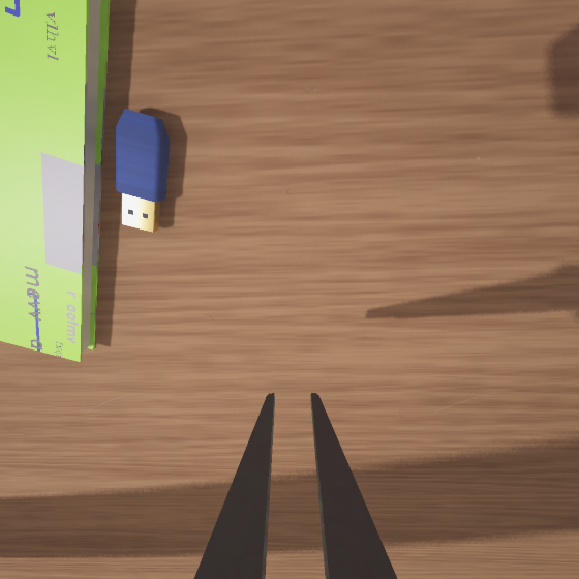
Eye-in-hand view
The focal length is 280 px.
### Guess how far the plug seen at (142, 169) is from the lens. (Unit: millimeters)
95 millimeters from the camera.

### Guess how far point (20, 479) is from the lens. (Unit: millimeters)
186 millimeters from the camera.

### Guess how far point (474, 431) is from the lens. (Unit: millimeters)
156 millimeters from the camera.

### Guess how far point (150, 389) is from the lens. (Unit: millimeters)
148 millimeters from the camera.

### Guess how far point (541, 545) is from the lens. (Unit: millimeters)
204 millimeters from the camera.

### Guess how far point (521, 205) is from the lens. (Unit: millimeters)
104 millimeters from the camera.

